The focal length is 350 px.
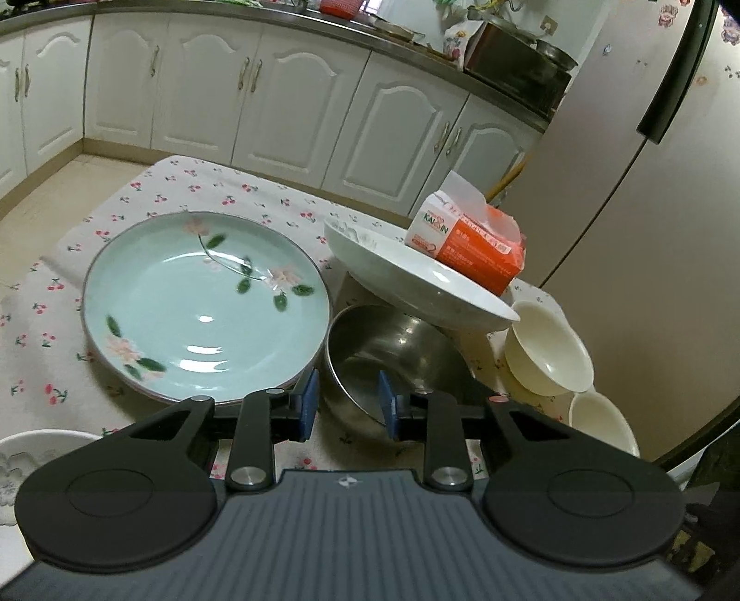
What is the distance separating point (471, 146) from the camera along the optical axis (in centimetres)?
118.5

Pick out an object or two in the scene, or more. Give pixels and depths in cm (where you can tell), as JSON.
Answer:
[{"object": "cherry-print tablecloth", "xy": [194, 185], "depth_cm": 28.3}, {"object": "green flowered plate", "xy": [204, 305]}, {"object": "tilted white plate", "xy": [416, 278]}, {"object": "steel bowl", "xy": [393, 356]}, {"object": "fridge", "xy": [625, 208], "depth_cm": 51.7}, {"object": "orange tissue pack", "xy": [467, 245]}]

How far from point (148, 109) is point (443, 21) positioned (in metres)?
1.326

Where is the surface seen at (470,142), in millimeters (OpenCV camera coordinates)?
(437, -577, 1176)

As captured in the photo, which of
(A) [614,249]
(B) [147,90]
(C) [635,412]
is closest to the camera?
(C) [635,412]

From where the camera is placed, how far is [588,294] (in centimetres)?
58.6

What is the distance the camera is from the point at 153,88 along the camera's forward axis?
3.179ft

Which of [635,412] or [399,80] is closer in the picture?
[635,412]

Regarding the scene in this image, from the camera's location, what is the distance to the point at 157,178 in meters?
0.268

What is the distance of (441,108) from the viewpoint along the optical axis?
109.4 centimetres

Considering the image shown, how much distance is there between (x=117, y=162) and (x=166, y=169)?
121.7 cm

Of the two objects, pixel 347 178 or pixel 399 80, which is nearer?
pixel 399 80

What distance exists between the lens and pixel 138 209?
0.230 metres

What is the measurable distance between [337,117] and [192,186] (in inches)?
39.09

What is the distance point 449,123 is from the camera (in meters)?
1.130

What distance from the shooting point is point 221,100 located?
1042mm

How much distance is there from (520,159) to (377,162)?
585 mm

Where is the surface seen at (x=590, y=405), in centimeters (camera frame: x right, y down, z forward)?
(18.9, 8.9, 22.2)
